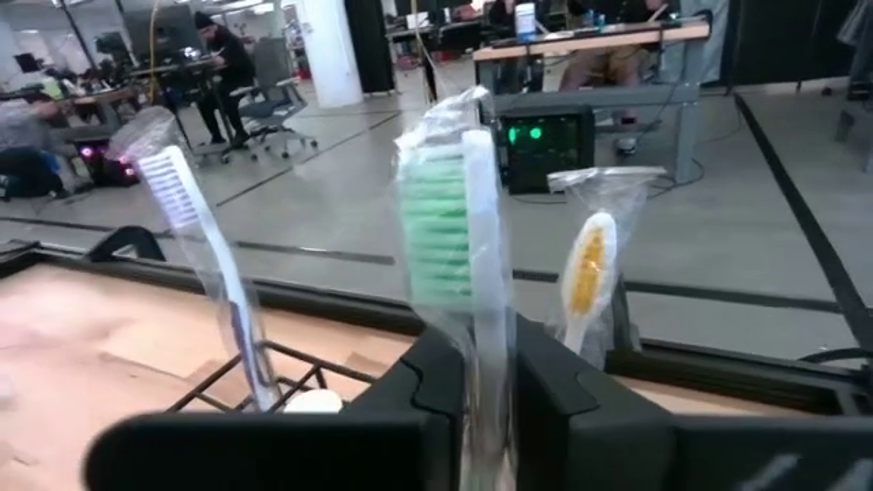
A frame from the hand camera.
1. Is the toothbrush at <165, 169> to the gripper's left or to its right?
left
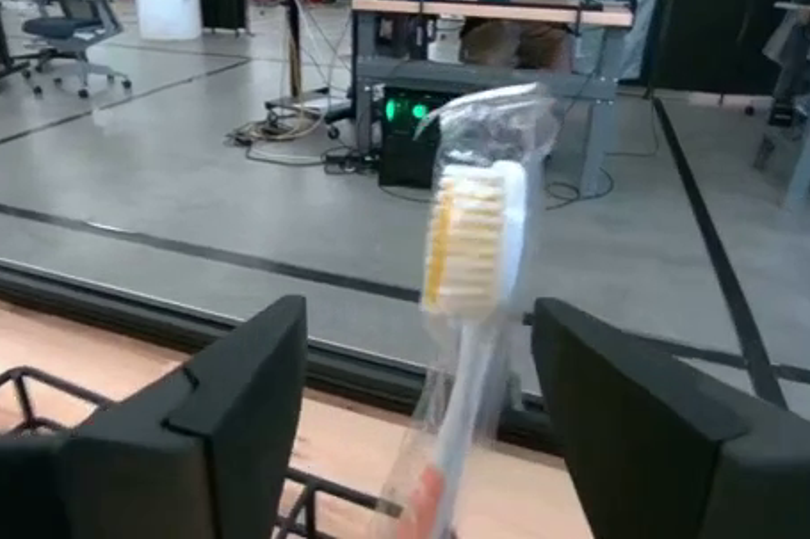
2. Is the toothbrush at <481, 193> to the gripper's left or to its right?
right
